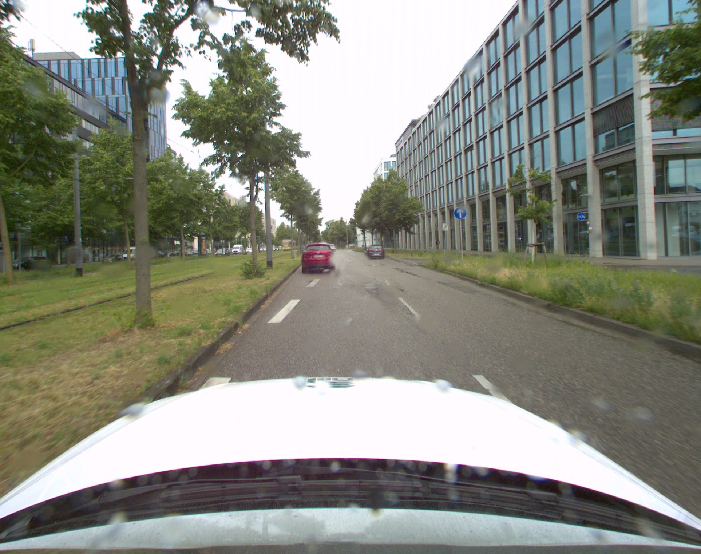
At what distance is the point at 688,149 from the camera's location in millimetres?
23596

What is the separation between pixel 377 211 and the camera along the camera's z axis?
1864 inches

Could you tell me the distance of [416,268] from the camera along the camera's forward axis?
2101cm

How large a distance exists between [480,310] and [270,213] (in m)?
14.9

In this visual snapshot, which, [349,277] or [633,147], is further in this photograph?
[633,147]

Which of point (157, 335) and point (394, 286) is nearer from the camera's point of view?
point (157, 335)

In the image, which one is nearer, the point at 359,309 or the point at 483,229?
the point at 359,309

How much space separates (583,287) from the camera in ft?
26.1

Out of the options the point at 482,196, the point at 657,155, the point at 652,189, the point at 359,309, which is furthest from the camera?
the point at 482,196

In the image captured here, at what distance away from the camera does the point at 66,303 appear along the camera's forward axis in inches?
351

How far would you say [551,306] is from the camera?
8.36 metres

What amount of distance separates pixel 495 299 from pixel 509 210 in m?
32.9

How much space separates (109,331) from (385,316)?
5.02 m

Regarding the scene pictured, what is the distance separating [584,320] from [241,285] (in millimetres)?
8802

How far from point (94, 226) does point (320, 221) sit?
3680cm

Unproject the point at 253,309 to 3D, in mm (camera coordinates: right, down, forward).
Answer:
(-2220, 711, 7868)

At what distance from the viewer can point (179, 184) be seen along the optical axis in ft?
103

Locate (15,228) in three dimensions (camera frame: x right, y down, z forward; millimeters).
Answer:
(-27211, -3845, 26085)

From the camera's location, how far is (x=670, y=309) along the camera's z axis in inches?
227

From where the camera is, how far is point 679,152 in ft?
79.9

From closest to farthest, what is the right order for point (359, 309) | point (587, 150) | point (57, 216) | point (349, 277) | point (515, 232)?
point (359, 309)
point (349, 277)
point (587, 150)
point (57, 216)
point (515, 232)

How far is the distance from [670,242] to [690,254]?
70.5 inches

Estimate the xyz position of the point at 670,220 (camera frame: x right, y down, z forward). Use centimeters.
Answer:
(2234, -408, 2675)
